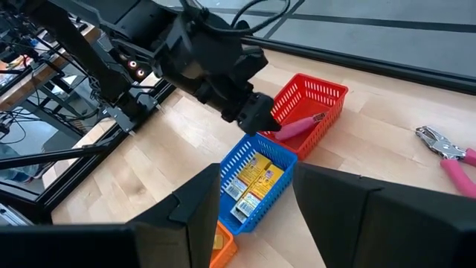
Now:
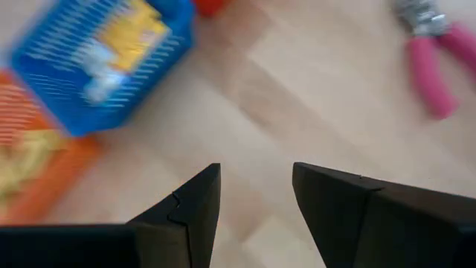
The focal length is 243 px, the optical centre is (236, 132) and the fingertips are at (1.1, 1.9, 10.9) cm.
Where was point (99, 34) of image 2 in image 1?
[239, 174]
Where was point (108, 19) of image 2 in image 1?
[245, 165]
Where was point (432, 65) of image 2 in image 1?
[462, 175]
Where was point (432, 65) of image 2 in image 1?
[462, 175]
